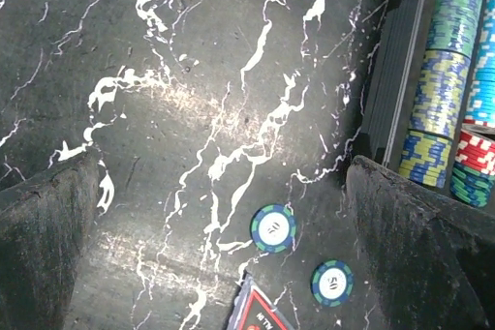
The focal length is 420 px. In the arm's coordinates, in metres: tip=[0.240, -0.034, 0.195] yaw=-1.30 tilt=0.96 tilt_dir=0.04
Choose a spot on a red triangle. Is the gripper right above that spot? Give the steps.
Red triangle: pixel (257, 300)
Going straight down, the gripper lands at: (152, 149)
Gap right in the picture: about 0.083 m
Gap up in the picture: about -0.123 m
Picture right, in the arm's axes = (cos(yaw), sin(yaw)) = (cos(-1.30), sin(-1.30)) = (0.267, -0.964)
Picture up, in the arm's axes = (-sin(yaw), cos(yaw)) = (0.964, 0.267)
Move = gap right * picture right + gap up * picture up = 0.083 * (0.267, -0.964) + (-0.123) * (0.964, 0.267) = (-0.096, -0.113) m
New position = tip + move = (0.240, -0.034) + (-0.096, -0.113) = (0.144, -0.147) m
Distance to move = sqrt((-0.096)^2 + (-0.113)^2) = 0.148 m
Lined up (within 0.02 m)? 0.148 >= 0.02, so no
